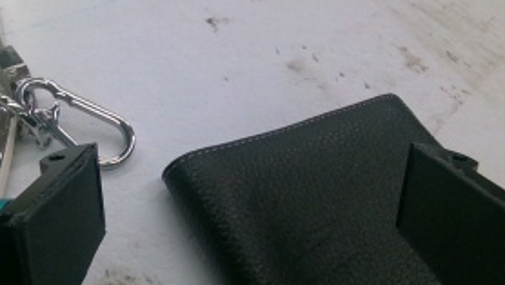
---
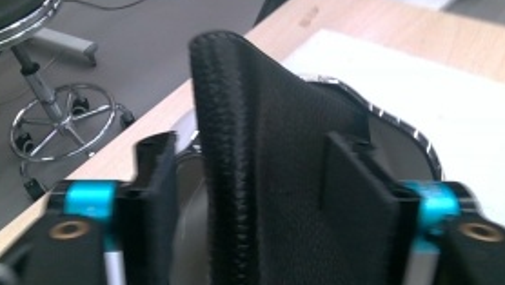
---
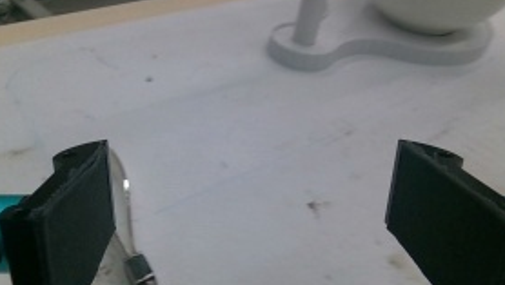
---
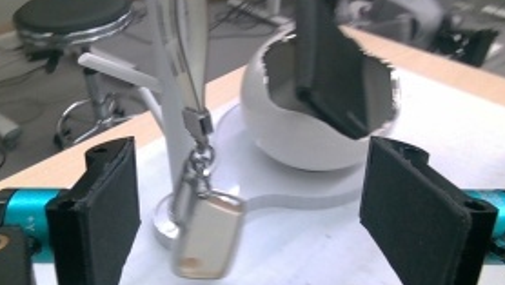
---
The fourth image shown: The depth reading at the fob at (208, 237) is 23.6 cm.
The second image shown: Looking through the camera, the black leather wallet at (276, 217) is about 12.0 cm away.
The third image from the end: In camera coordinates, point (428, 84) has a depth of 33.7 cm.
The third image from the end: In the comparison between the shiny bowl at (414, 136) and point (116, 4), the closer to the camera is the shiny bowl at (414, 136).
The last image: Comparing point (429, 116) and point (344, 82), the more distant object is point (429, 116).
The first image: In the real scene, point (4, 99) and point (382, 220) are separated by 13.9 cm, point to point.
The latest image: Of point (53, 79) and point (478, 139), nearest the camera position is point (478, 139).
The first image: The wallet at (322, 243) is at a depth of 13.2 cm.
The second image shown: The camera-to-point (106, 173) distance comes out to 31.1 cm.
